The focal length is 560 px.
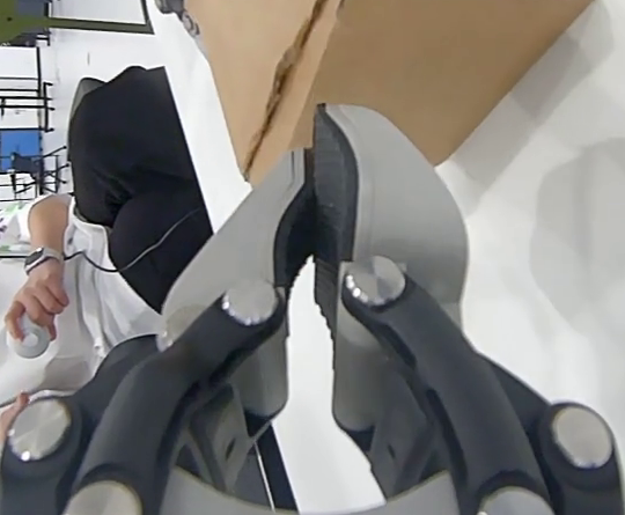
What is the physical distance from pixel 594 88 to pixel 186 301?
124 mm

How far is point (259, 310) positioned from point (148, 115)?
696 millimetres

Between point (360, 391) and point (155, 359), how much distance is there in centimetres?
3.4

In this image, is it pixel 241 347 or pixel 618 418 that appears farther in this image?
pixel 618 418

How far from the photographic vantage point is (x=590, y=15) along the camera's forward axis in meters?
0.139

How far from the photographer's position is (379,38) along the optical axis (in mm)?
125

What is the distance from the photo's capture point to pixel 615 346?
0.515 feet

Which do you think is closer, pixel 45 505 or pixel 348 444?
pixel 45 505

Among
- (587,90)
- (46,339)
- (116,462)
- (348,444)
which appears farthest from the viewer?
(46,339)

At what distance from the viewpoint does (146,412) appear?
7.3cm

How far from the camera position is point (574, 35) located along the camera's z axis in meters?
0.144

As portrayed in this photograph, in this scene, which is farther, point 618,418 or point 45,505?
point 618,418

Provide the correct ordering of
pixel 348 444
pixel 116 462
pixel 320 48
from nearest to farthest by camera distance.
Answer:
1. pixel 116 462
2. pixel 320 48
3. pixel 348 444

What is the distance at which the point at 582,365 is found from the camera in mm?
169

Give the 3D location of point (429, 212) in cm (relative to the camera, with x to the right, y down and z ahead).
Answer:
(2.1, -0.8, 9.6)

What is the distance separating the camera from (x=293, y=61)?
0.441 ft

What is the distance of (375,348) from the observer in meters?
0.088

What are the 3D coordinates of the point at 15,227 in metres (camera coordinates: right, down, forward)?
(-0.540, -0.055, 1.031)

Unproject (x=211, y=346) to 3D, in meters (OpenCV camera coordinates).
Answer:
(-0.014, 0.012, 0.083)

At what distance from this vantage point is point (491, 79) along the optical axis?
159 mm

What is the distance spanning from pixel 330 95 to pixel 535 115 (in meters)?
0.070

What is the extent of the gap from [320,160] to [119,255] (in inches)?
32.69

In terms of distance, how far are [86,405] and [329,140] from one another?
0.061 metres
